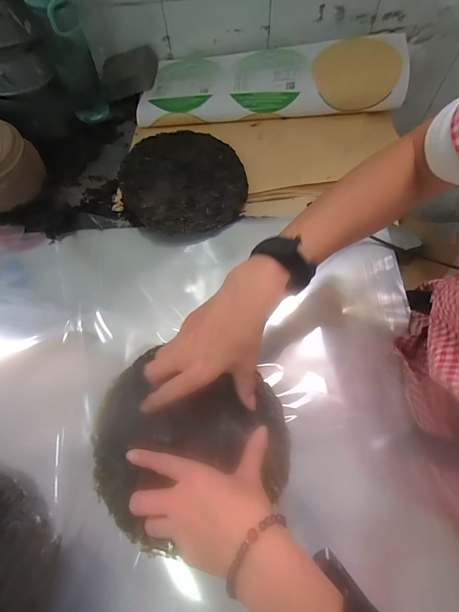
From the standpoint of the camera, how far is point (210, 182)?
532mm

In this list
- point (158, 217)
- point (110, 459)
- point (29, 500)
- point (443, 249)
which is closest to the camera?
point (110, 459)

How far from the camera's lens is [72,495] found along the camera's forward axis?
38.4cm

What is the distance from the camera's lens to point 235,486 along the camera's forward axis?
266mm

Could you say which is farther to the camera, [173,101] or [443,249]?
[443,249]

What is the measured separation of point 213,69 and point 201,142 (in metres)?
0.20

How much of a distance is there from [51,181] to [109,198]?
116mm

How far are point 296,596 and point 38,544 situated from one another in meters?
0.30

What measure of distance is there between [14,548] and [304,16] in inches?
37.14

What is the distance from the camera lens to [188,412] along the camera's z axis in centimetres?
34.4

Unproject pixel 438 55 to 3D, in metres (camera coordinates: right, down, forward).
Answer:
(0.434, -0.521, 0.656)

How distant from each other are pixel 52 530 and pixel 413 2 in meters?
1.03

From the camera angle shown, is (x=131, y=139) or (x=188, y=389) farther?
(x=131, y=139)

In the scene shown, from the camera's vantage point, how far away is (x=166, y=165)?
534mm

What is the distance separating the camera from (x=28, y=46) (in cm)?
50.4

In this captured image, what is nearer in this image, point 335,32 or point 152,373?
point 152,373

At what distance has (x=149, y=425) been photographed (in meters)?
0.34

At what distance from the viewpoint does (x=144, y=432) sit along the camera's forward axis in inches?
13.27

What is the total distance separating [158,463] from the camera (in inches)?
12.00

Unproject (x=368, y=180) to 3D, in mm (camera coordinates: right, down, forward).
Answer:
(123, -112, 282)

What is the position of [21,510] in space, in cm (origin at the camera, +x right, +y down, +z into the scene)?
(-23.3, 23.0, 35.4)

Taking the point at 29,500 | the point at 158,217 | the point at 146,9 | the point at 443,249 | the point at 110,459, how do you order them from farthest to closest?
the point at 443,249, the point at 146,9, the point at 158,217, the point at 29,500, the point at 110,459

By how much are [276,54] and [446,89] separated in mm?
405
